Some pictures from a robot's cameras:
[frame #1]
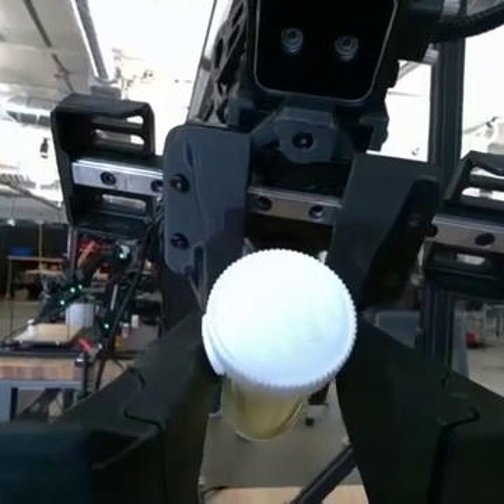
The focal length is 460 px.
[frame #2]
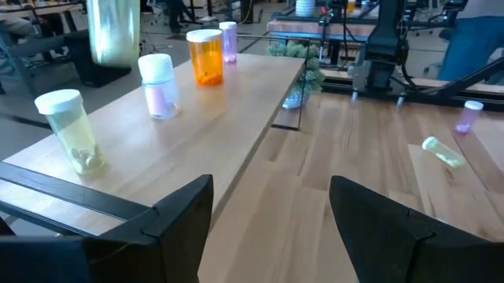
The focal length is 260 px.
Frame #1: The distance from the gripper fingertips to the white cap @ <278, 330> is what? 26 mm
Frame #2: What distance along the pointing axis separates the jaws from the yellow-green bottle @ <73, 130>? 80 mm
